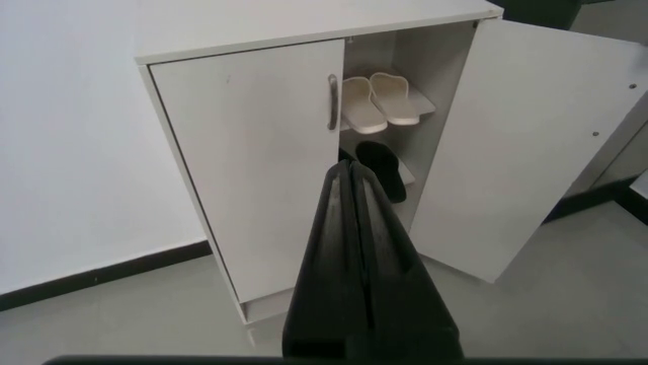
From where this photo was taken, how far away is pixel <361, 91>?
I'd say 62.8 cm.
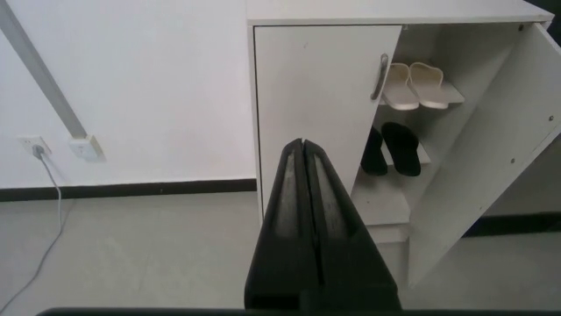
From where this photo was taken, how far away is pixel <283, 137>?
I'd say 57.6 cm.
